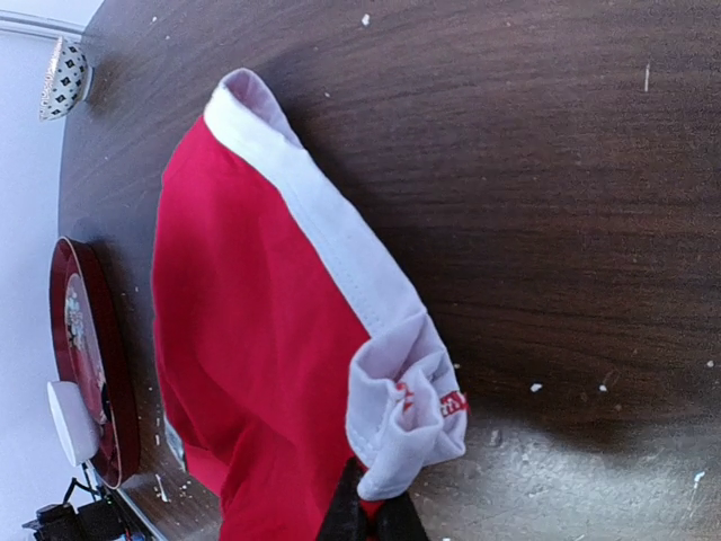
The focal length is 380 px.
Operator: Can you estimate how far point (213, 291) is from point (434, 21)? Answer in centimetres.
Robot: 14.6 centimetres
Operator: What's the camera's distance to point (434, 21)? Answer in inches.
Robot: 4.7 inches
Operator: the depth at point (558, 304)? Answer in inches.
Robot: 4.1 inches
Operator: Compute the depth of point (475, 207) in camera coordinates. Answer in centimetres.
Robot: 11.7 centimetres
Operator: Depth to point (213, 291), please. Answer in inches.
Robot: 6.5 inches
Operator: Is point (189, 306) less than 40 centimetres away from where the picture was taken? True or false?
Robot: True
